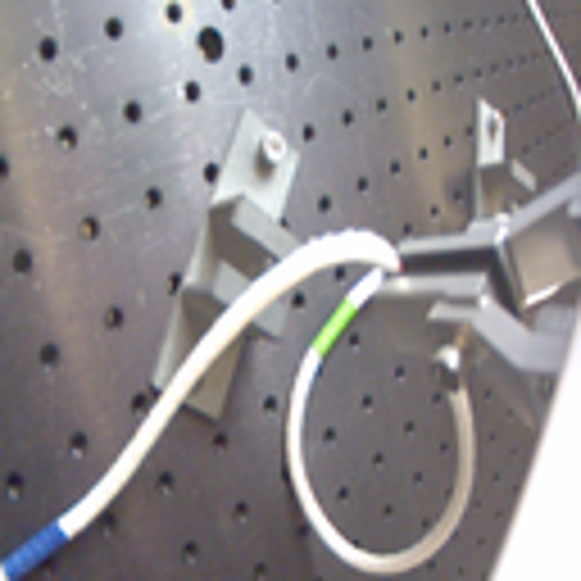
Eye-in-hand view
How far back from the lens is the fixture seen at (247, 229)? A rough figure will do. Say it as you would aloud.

Fifteen centimetres.

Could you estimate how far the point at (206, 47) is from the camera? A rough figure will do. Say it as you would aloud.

Eighteen centimetres.

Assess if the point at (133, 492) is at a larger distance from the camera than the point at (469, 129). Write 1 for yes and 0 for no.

0

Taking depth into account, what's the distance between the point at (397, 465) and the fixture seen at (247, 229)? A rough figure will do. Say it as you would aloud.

Fourteen centimetres.

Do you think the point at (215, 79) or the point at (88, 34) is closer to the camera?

The point at (88, 34).

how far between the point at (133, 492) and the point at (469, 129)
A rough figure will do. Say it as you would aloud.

Twenty-four centimetres.

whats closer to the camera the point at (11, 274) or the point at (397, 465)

The point at (11, 274).

